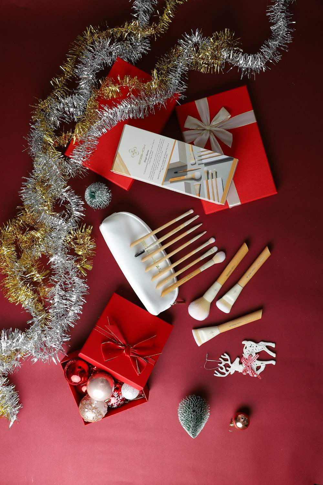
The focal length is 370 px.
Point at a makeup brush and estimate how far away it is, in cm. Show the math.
Position in the image: (212, 292)
Edge pixels: (193, 317), (246, 245)
Span in the image = √((246 − 193)² + (317 − 245)²) = 89 px
Physical span ≈ 17.0 cm
Depth = focal length × physical span / span in the image = 370 × 17.0 / 89 = 70.7 cm
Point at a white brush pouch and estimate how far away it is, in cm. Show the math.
Position in the image: (134, 266)
Edge pixels: (112, 214), (164, 309)
Span in the image = √((164 − 112)² + (309 − 214)²) = 108 px
Physical span ≈ 19.8 cm
Depth = focal length × physical span / span in the image = 370 × 19.8 / 108 = 67.8 cm
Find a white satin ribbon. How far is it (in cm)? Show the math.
Position in the image: (214, 126)
Edge pixels: (182, 132), (255, 120)
Span in the image = √((255 − 182)² + (132 − 120)²) = 74 px
Physical span ≈ 13.5 cm
Depth = focal length × physical span / span in the image = 370 × 13.5 / 74 = 67.5 cm
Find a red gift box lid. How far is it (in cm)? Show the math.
Position in the image: (115, 132)
Edge pixels: (102, 176), (145, 73)
Span in the image = √((145 − 102)² + (176 − 73)²) = 112 px
Physical span ≈ 20.0 cm
Depth = focal length × physical span / span in the image = 370 × 20.0 / 112 = 66.1 cm
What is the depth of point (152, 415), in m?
0.72
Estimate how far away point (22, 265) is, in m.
0.67
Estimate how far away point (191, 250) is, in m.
0.71
